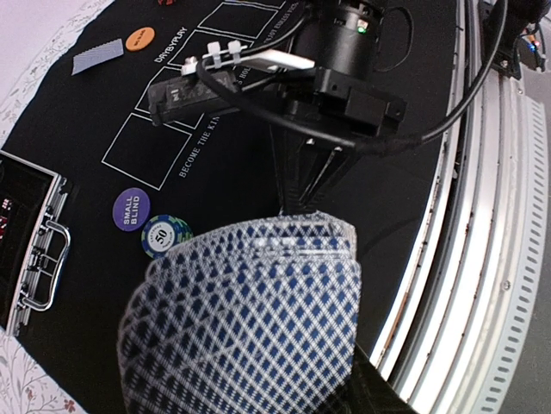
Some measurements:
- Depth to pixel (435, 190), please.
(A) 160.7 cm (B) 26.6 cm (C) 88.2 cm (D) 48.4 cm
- (B)
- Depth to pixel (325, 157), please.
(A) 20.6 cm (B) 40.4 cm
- (A)
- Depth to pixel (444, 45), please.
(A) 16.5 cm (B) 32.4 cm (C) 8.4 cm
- (B)
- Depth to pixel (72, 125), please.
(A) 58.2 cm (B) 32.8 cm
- (B)
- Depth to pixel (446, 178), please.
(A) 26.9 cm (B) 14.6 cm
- (A)
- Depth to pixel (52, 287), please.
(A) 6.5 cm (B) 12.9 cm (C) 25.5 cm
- (C)
